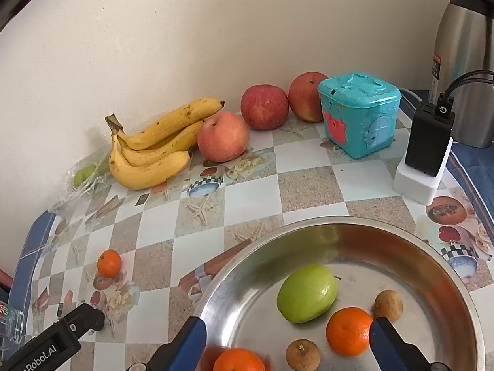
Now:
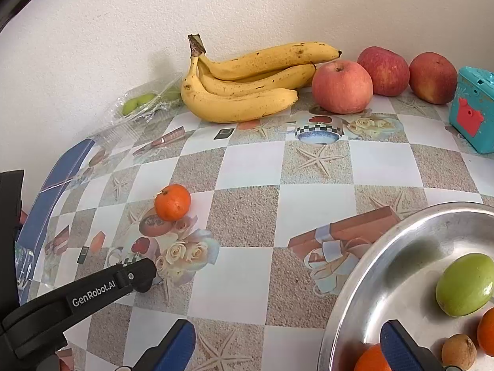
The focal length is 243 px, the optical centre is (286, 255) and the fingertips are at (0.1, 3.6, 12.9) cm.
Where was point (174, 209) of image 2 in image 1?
[109, 269]
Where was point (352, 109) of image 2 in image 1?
[230, 155]
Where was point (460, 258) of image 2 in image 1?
[294, 271]
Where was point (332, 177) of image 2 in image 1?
[209, 224]
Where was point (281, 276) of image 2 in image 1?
[175, 307]
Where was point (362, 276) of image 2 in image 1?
[207, 302]
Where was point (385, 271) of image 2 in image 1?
[234, 294]
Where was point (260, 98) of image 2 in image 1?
[161, 165]
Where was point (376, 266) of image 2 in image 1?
[219, 292]
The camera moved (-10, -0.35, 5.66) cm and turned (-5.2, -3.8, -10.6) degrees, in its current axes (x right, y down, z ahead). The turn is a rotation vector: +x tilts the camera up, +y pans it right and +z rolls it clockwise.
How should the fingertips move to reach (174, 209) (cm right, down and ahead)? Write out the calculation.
Same point in image 1: (109, 269)
Lens distortion: too large to triangulate
Depth ≈ 19.9 cm
Right of the camera ≈ -10.0 cm
Down from the camera ≈ -4.1 cm
From the fingertips = (right, down, depth) − fingertips = (-10.0, -4.1, 19.9) − (0.1, 3.6, 12.9) = (-10.1, -7.7, 7.0) cm
Would closing now pinch that exact spot? no
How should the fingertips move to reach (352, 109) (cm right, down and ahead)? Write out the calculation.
Same point in image 1: (230, 155)
Lens distortion: too large to triangulate
Depth ≈ 22.7 cm
Right of the camera ≈ 7.4 cm
Down from the camera ≈ -16.2 cm
From the fingertips = (right, down, depth) − fingertips = (7.4, -16.2, 22.7) − (0.1, 3.6, 12.9) = (7.3, -19.8, 9.8) cm
Would closing now pinch that exact spot? no
